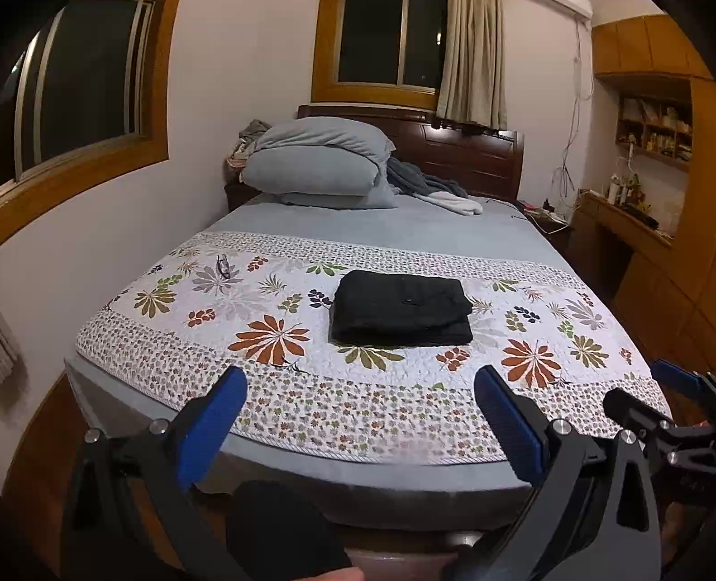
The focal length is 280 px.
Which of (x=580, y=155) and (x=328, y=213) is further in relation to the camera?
(x=580, y=155)

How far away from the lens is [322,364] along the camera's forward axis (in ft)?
1.79

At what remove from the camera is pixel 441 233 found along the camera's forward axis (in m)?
1.23

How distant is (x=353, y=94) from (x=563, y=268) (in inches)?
77.26

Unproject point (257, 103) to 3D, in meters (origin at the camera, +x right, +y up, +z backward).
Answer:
(-0.874, 1.623, -1.896)

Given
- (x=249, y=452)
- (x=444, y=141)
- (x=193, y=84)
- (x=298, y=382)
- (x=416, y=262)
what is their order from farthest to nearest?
(x=444, y=141) → (x=193, y=84) → (x=416, y=262) → (x=298, y=382) → (x=249, y=452)

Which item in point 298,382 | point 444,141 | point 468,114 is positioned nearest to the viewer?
point 298,382

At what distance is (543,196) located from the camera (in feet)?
6.55

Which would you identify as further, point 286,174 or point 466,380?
point 286,174

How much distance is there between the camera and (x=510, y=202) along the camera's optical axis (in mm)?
1950

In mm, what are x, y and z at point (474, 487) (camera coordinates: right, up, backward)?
(189, -322, -341)

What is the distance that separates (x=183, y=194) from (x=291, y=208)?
31.84 inches

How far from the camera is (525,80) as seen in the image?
1.49 m

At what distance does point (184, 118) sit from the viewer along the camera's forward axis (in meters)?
1.24

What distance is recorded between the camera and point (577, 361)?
1.743ft

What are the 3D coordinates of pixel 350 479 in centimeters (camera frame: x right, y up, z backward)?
(-1.3, -28.9, -35.7)

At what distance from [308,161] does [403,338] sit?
1057 millimetres

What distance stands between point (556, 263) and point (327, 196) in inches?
46.56

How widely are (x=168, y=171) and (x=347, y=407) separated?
1.66 m

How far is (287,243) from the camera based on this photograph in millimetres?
1032

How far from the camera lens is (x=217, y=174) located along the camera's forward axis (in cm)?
178.0

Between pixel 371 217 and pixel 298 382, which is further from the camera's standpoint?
pixel 371 217

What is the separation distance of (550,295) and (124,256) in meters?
1.92
